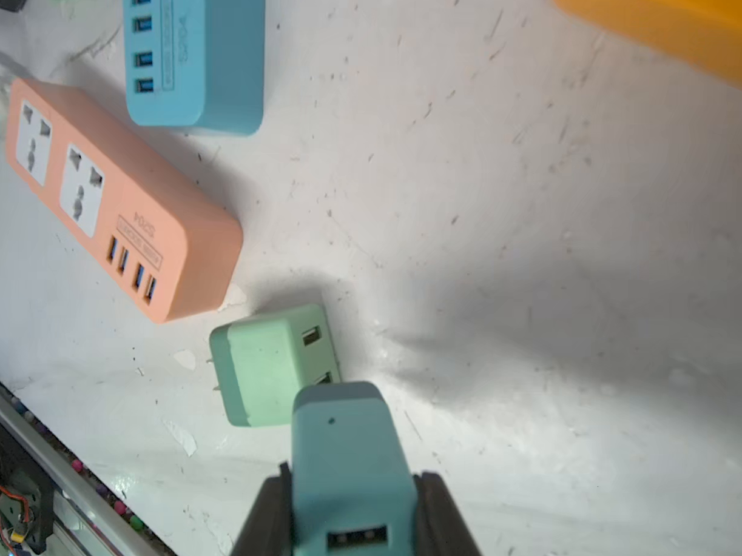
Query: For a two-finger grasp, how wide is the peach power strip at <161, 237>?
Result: 5.7 centimetres or so.
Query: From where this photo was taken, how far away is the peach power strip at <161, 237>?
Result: 17.4 centimetres from the camera.
